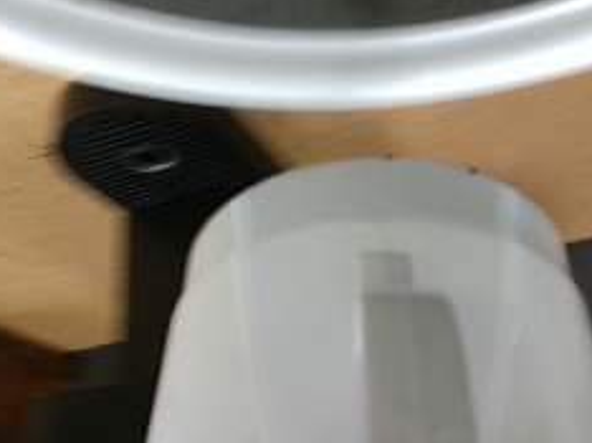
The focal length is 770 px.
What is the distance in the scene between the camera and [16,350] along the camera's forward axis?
2.758ft

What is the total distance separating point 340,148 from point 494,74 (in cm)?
36.6

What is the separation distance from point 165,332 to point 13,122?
17.0 cm

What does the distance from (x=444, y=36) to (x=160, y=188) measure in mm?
376

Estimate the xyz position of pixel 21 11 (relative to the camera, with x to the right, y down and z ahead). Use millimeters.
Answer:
(-61, -47, 177)

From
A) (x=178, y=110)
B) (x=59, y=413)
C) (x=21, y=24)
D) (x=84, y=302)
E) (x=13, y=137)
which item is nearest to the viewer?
(x=21, y=24)

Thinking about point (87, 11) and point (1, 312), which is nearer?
point (87, 11)

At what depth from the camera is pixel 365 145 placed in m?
0.55

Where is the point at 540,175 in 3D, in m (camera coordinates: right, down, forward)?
(0.190, -0.035, 0.597)

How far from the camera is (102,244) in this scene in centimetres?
67.6

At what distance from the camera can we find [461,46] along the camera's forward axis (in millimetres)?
188

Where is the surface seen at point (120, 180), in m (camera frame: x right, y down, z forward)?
(-0.119, -0.027, 0.530)

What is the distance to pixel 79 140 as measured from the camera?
0.49m

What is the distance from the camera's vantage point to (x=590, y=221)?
0.67 metres

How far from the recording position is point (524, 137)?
0.55 metres

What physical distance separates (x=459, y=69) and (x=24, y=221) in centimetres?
51.9

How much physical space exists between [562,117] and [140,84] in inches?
16.06

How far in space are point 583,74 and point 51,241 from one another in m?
0.44

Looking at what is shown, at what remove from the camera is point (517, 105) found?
51.6cm

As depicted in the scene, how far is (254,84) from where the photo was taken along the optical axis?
19.3 cm

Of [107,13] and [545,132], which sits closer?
[107,13]

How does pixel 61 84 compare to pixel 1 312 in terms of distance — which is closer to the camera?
pixel 61 84

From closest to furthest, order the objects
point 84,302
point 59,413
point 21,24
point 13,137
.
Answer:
1. point 21,24
2. point 59,413
3. point 13,137
4. point 84,302
